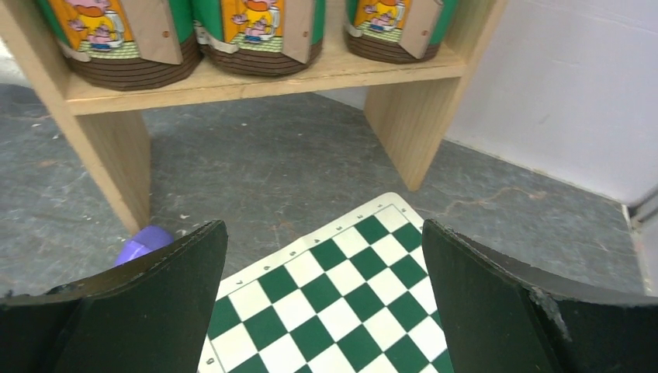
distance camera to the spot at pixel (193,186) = 0.484 meters.
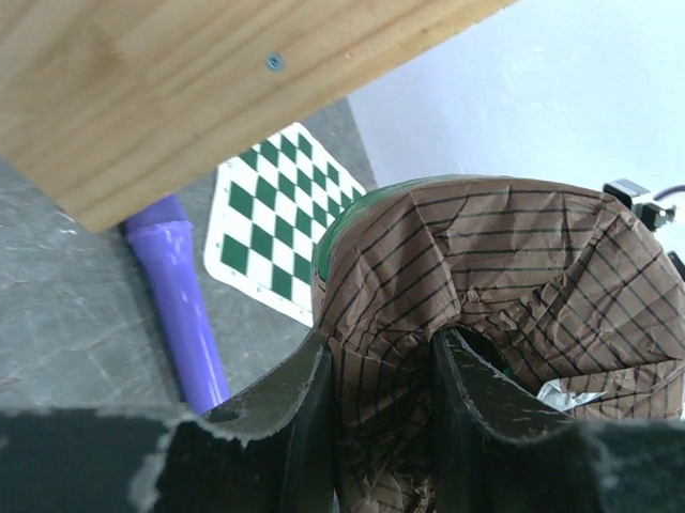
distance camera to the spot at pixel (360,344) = 0.111 meters.
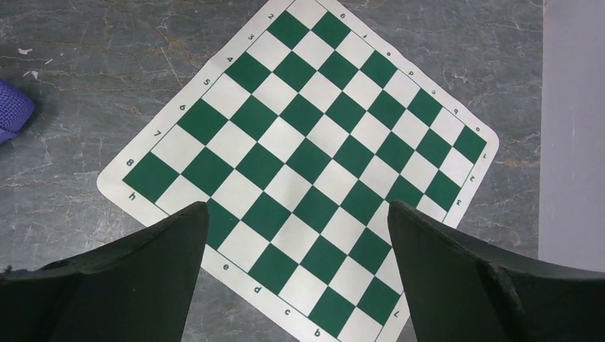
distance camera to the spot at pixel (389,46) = 0.384 meters.
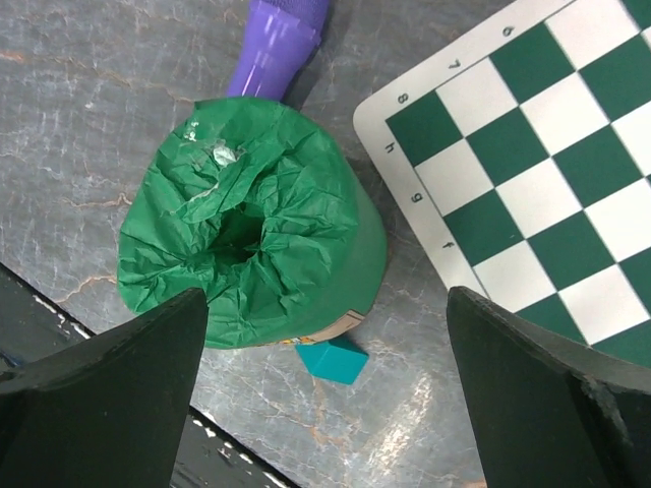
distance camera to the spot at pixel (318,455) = 0.311 meters.
